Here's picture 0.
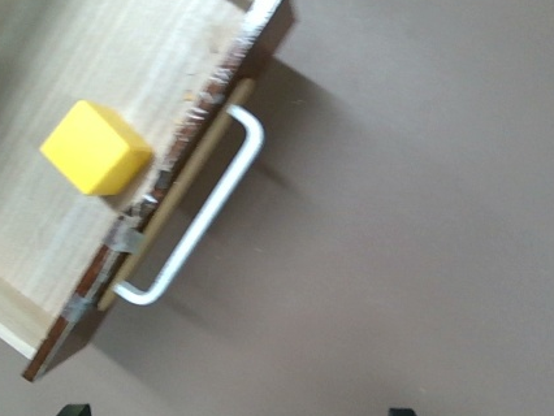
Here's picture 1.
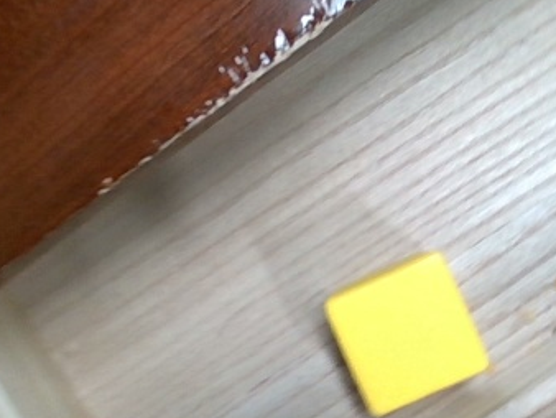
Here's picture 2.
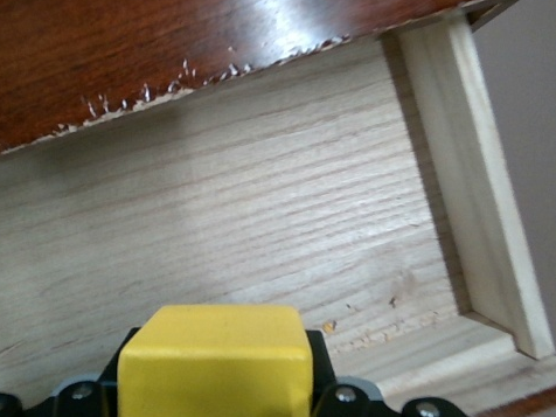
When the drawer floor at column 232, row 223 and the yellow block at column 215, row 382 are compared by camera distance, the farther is the drawer floor.
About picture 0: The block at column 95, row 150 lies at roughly 14.0 in from the camera.
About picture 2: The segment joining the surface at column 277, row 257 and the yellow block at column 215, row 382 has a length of 5.5 in.
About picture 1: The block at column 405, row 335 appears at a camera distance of 9.4 in.
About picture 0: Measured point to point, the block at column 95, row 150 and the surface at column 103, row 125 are 0.7 in apart.
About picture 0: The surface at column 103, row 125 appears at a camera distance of 13.9 in.
